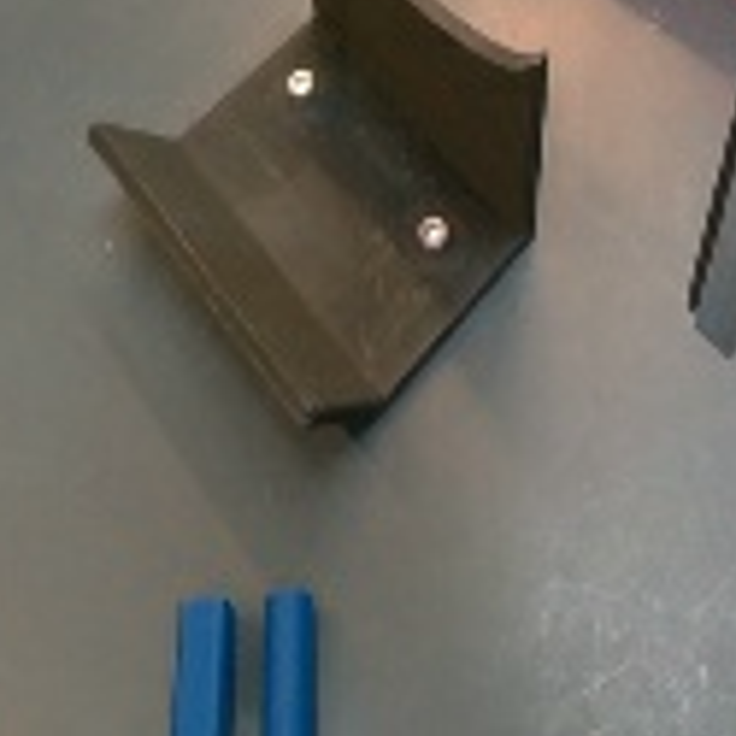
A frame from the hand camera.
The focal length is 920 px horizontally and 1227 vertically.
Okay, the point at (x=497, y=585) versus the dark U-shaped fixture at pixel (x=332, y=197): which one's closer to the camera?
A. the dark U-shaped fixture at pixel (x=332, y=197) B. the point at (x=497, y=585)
B
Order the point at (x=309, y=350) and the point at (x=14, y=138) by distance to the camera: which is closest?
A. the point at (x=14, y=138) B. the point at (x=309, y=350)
B
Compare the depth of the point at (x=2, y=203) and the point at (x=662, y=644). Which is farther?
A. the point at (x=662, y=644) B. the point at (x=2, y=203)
B
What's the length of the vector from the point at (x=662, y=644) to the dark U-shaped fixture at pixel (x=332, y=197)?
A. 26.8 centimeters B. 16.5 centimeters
B
